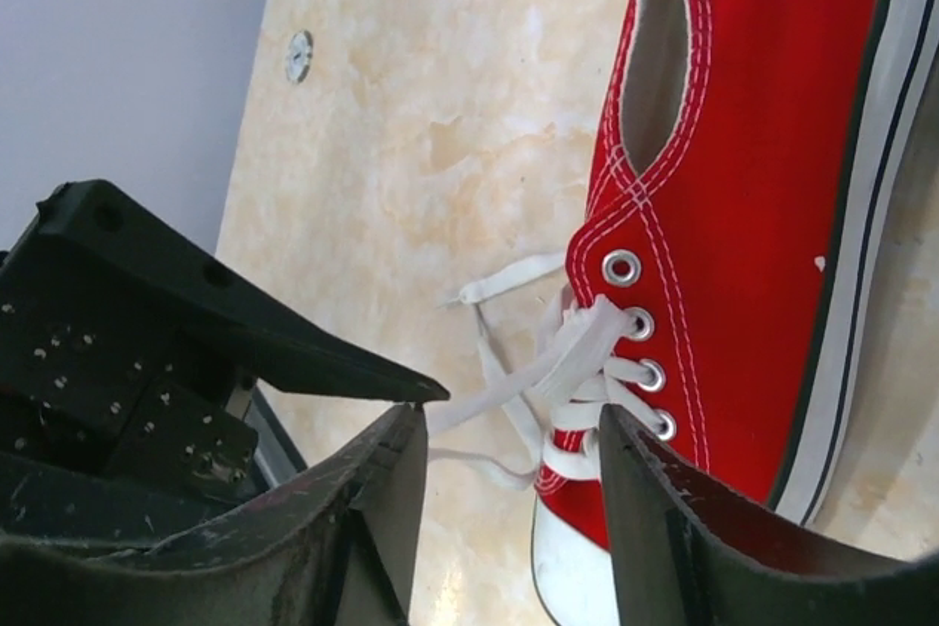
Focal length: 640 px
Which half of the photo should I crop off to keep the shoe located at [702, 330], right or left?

left

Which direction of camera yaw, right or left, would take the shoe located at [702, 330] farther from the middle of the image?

left

